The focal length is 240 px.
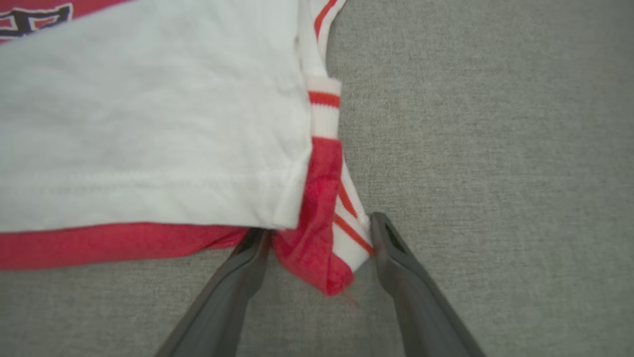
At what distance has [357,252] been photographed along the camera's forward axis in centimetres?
8.8

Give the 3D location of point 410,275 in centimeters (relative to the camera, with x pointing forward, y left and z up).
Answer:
(7.0, -2.8, -2.8)

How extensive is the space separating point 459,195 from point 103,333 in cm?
13.9

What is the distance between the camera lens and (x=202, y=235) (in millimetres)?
89

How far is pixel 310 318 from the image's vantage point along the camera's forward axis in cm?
8.1

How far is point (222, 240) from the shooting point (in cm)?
9.1

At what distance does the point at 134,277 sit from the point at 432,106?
138mm

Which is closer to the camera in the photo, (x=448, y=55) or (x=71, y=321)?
(x=71, y=321)

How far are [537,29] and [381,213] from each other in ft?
0.482

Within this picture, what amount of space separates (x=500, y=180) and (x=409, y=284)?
0.211 feet

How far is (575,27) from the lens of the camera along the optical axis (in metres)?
0.134

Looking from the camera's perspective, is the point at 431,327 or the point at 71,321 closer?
the point at 431,327

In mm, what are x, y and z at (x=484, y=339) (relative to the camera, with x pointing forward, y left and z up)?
(79, -58, -55)

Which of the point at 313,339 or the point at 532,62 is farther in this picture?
the point at 532,62

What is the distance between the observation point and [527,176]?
0.099 meters

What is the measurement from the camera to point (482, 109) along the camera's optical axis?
0.109 metres

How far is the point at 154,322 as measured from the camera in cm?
8.1

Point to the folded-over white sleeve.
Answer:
[124,124]
